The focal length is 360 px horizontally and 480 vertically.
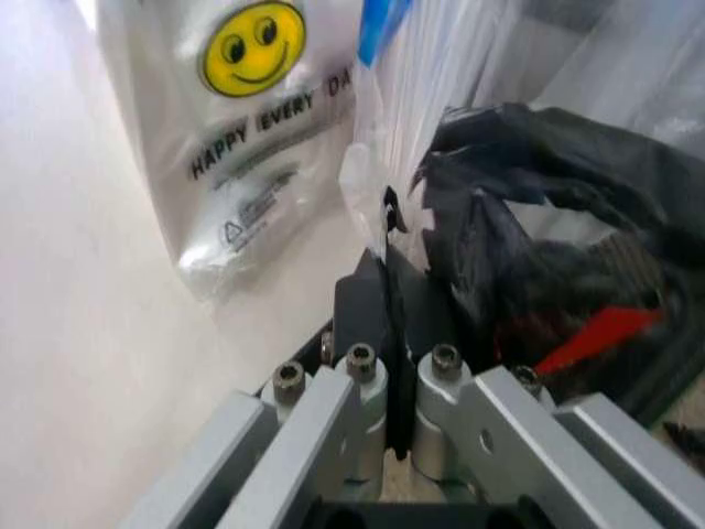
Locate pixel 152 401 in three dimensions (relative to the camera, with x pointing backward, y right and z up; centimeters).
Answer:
(-42.2, -23.4, -11.9)

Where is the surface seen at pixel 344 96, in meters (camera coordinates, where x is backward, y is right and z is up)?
(-0.400, -0.006, 0.144)

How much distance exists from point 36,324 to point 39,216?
0.262 feet

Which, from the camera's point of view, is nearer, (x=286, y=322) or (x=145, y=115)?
(x=145, y=115)

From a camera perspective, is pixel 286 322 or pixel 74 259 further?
pixel 286 322

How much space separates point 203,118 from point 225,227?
0.288 ft

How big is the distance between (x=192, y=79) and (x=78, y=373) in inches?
10.05

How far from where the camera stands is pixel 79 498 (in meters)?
0.40

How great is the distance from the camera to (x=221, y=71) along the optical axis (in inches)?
14.14

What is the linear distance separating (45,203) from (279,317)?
10.43 inches

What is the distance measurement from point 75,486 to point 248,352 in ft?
0.70

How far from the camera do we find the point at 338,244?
0.52 meters

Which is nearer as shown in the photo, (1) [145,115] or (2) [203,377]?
(1) [145,115]

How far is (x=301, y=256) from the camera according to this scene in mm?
487

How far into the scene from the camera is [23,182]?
307 mm

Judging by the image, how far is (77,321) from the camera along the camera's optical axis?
357 millimetres

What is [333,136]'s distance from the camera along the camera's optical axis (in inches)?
16.25

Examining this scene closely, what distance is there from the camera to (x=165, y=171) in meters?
0.34

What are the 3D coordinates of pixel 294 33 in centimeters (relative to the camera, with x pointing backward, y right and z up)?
(-36.4, -5.7, 17.9)

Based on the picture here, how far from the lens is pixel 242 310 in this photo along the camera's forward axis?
455 millimetres

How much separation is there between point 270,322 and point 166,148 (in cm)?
21.2
